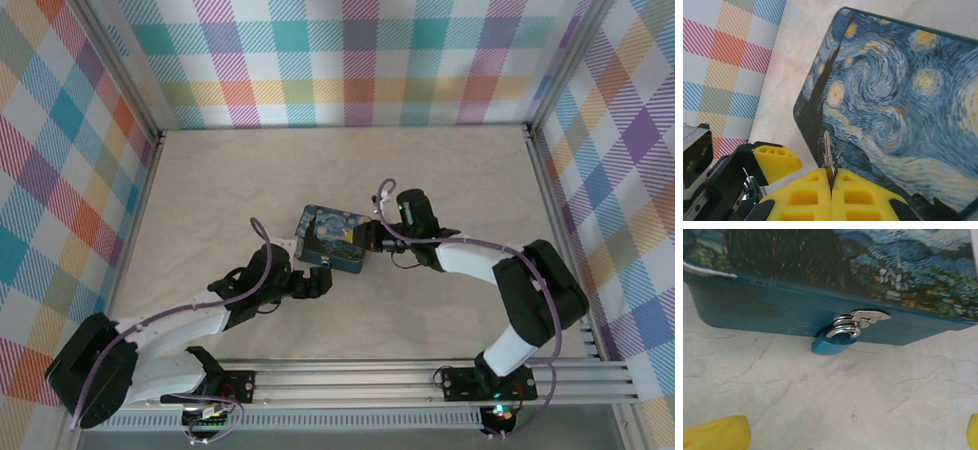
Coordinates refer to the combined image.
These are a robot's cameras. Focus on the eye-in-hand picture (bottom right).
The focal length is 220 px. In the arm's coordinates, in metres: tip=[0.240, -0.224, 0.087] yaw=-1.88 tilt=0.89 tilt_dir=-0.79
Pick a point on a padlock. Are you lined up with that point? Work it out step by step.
Padlock: at (831, 344)
Going straight down, the gripper lands at: (806, 422)
Offset right in the picture ≈ 0.004 m
Offset up in the picture ≈ 0.049 m
Picture right, in the arm's axes = (cos(yaw), sin(yaw)) = (cos(-1.88), sin(-1.88)) = (-0.304, -0.953)
Picture up, in the arm's axes = (-sin(yaw), cos(yaw)) = (0.953, -0.304)
Move = offset right × picture right + offset up × picture up = 0.004 × (-0.304, -0.953) + 0.049 × (0.953, -0.304) = (0.045, -0.019) m
New position = tip + move = (0.240, -0.224) + (0.045, -0.019) = (0.285, -0.243) m
Distance to move = √(0.045² + (-0.019)²) = 0.049 m
Lined up (within 0.02 m)? 0.049 ≥ 0.02, so no
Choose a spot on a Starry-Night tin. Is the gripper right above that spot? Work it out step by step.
Starry-Night tin: at (848, 263)
Going straight down, the gripper lands at: (806, 422)
Offset right in the picture ≈ -0.010 m (as if seen from straight overhead; perspective puts the point's pixel right of the landing spot)
Offset up in the picture ≈ 0.073 m
Picture right, in the arm's axes = (cos(yaw), sin(yaw)) = (cos(-1.88), sin(-1.88)) = (-0.304, -0.953)
Picture up, in the arm's axes = (-sin(yaw), cos(yaw)) = (0.953, -0.304)
Move = offset right × picture right + offset up × picture up = -0.010 × (-0.304, -0.953) + 0.073 × (0.953, -0.304) = (0.073, -0.013) m
New position = tip + move = (0.240, -0.224) + (0.073, -0.013) = (0.313, -0.237) m
Distance to move = √(0.073² + (-0.013)²) = 0.074 m
Lined up (within 0.02 m)? 0.074 ≥ 0.02, so no
